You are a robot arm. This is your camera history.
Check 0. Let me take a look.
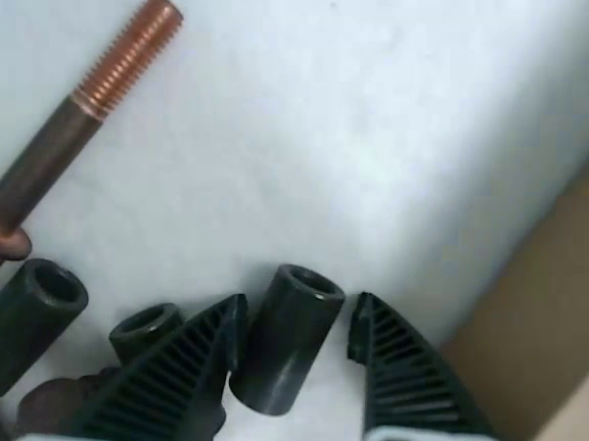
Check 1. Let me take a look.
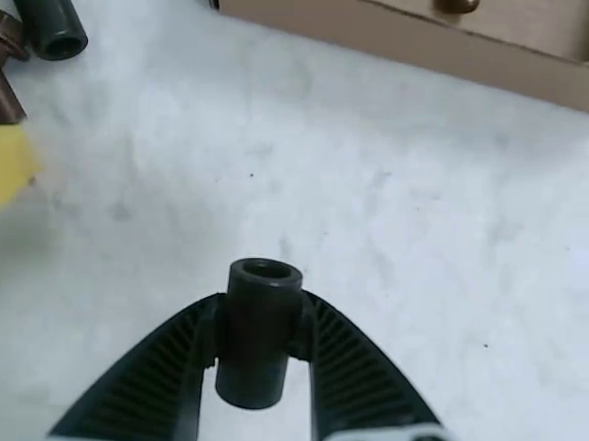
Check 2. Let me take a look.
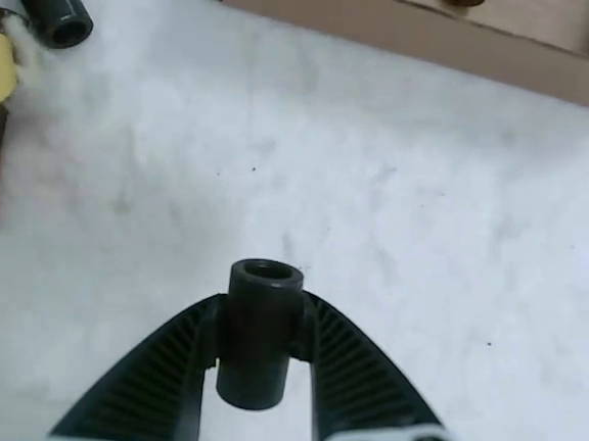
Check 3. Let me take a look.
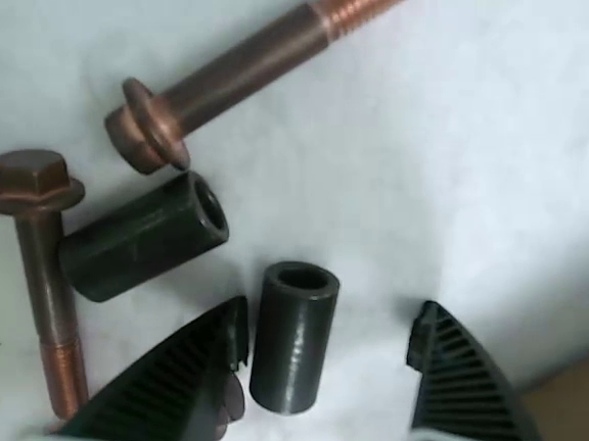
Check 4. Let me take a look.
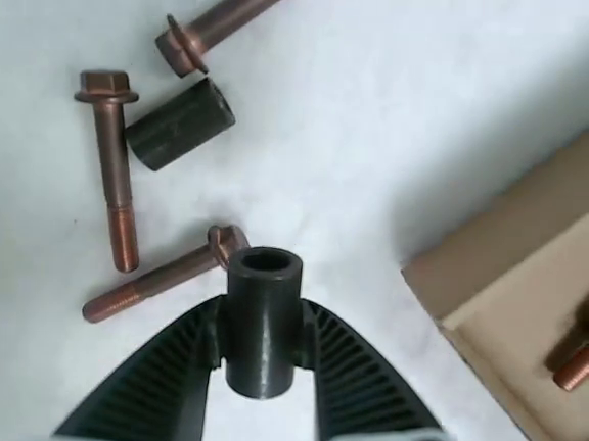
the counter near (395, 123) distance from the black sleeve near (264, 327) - 9.0 cm.
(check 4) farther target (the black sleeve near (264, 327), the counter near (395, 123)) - The counter.
